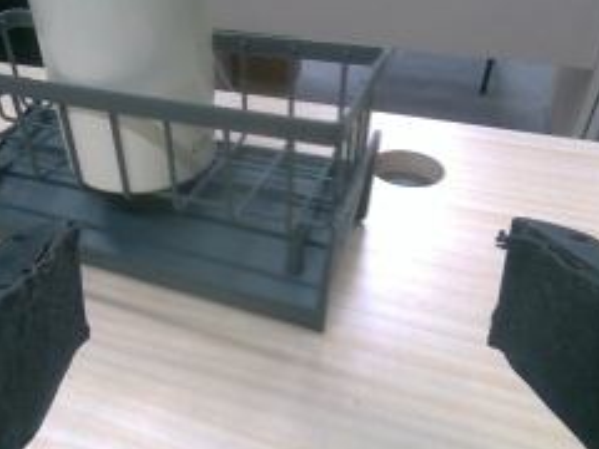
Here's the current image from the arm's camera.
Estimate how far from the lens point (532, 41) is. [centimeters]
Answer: 148.6 centimeters
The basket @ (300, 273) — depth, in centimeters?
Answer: 26.1 centimeters
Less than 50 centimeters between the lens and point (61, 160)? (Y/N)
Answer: Y
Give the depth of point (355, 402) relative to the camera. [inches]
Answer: 9.0 inches
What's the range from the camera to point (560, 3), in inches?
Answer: 55.9 inches
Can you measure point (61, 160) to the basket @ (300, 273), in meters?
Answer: 0.169 meters
